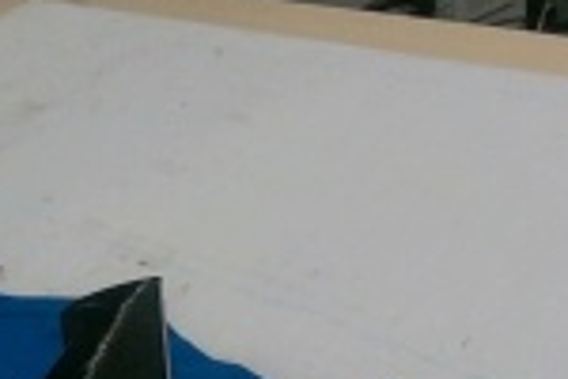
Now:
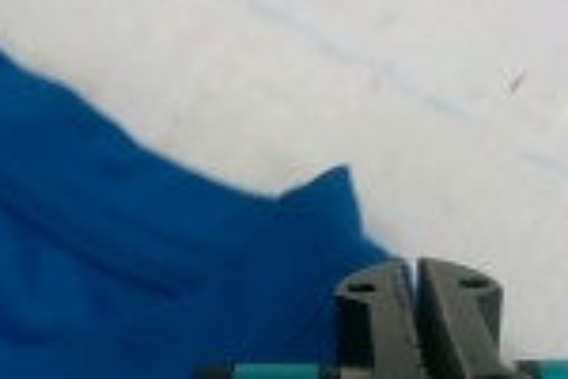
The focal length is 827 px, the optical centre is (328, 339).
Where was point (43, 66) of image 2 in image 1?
[225, 357]
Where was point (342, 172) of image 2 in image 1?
out of view
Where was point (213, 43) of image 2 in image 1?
[310, 340]
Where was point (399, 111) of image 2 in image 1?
[406, 363]
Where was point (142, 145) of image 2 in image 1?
out of view
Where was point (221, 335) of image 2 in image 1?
out of view
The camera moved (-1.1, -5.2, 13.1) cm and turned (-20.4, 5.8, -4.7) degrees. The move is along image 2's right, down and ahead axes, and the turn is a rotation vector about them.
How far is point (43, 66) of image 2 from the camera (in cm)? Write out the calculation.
In image 1: (225, 357)
Lens distortion: small
Corrected for the turn = (225, 357) rotated by (20.4, -5.8, 4.7) degrees = (140, 36)
Shift in x = 140 − 43 = 97 px
Pixels from centre = 140 − 328 = -188 px
Depth = (focal length × move right − pixels from centre × move ahead) ÷ shift = (827 × (-1.1) − (-188) × 13.1) ÷ 97 = (-909.7 − (-2462.8)) ÷ 97 = 1553.1 ÷ 97 = 16.0 cm
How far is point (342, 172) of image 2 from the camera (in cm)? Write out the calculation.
In image 1: out of view, so can't triangulate
Depth by eye ≈ 13.9 cm
